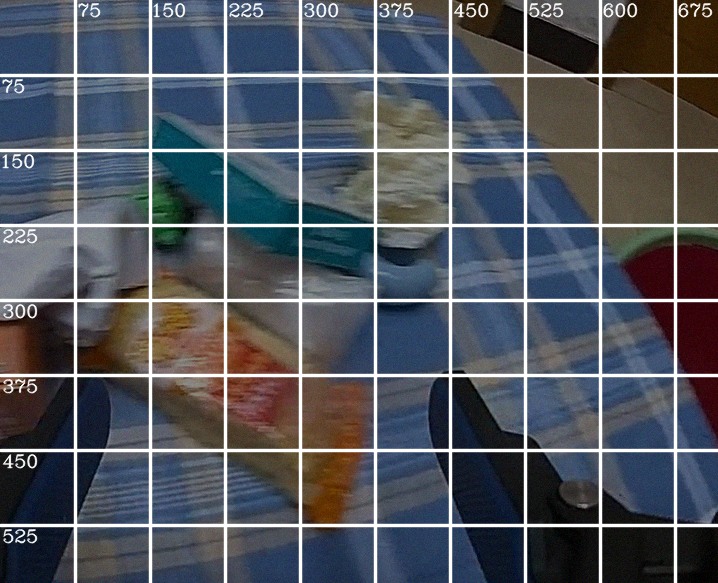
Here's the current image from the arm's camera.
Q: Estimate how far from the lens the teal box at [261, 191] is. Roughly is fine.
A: 18 cm
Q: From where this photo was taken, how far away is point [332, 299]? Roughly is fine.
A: 20 cm
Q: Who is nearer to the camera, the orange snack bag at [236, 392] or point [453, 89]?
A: the orange snack bag at [236, 392]
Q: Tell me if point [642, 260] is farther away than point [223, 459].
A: yes
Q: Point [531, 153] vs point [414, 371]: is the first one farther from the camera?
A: yes
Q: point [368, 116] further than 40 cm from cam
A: no
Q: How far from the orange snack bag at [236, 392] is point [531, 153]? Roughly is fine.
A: 24 cm
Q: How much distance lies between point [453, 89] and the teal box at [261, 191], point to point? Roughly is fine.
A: 23 cm
